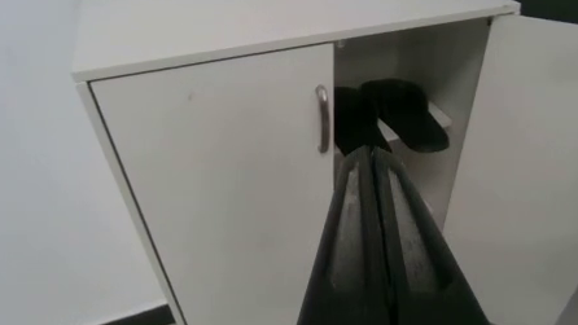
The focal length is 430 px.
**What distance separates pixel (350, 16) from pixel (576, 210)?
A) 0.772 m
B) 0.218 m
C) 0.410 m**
C)

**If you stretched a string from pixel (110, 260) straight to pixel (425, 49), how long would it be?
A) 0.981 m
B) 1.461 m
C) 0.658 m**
C)

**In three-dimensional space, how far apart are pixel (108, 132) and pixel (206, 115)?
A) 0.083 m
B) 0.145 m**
A)

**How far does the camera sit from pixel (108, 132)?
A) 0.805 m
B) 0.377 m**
B)

